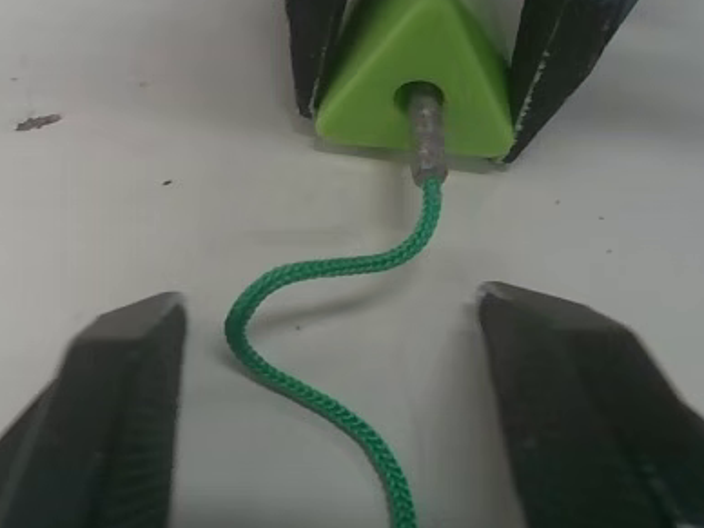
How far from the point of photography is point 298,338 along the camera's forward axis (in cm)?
9.5

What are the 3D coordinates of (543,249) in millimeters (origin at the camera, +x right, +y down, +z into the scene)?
(28, -2, 108)

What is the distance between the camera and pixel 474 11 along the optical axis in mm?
99

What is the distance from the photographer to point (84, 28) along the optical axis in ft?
0.394

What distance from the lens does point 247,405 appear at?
0.089m

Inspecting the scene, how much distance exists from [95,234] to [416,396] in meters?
0.050

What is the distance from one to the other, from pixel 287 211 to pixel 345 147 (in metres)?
0.015

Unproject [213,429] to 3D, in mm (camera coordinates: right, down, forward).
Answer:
(-17, 20, 87)

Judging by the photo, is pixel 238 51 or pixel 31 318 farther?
pixel 238 51

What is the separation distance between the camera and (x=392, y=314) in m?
0.099

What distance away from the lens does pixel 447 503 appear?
0.086 meters

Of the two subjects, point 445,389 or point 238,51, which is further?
point 238,51

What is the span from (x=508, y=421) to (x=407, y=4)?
5.4cm

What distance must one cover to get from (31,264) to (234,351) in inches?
1.24

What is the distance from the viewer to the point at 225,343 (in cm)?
9.3

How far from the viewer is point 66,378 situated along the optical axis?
64mm
